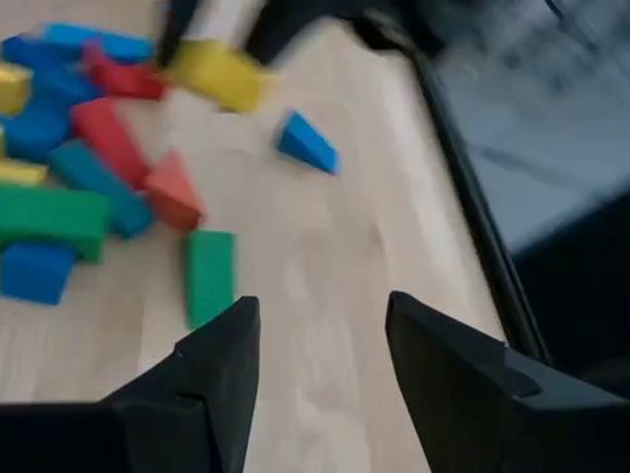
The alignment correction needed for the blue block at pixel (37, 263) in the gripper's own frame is 13.6 centimetres left and 3.1 centimetres down.
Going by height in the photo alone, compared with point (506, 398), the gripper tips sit higher.
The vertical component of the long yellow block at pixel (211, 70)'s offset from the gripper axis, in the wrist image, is 5.9 centimetres up.
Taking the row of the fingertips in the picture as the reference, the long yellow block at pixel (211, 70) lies above it.
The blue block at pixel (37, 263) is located 17.1 centimetres from the end effector's fingertips.
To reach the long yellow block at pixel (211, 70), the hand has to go left.
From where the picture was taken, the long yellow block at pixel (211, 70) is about 14.7 centimetres away.
